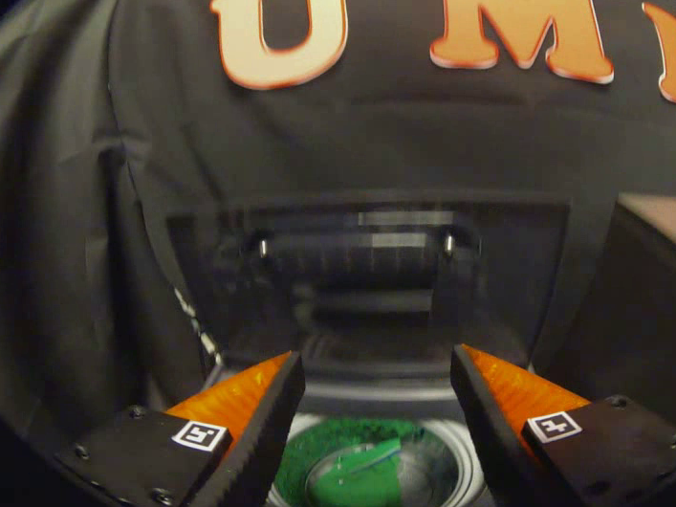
The distance between the lens and point [271, 26] is 0.417 metres.
The distance between the lens and point [338, 109] is 0.490 metres.
Straight-line distance, point [338, 109] to point [147, 241]: 0.565 metres.
